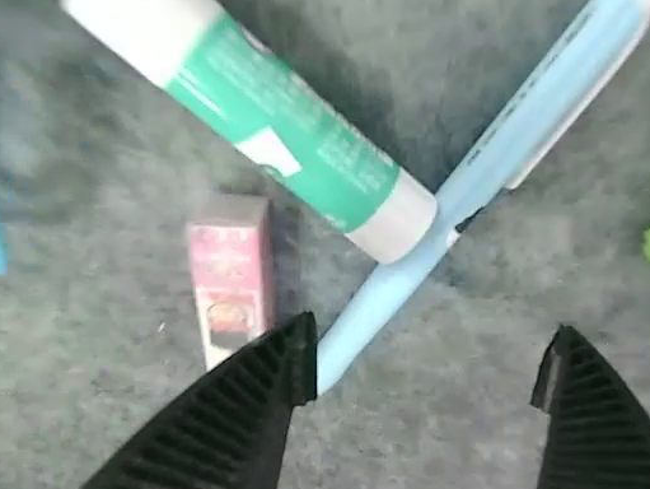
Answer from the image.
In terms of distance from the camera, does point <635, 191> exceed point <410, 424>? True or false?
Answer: False
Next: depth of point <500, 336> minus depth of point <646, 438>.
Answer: 7 cm
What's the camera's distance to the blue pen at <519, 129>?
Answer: 12 cm
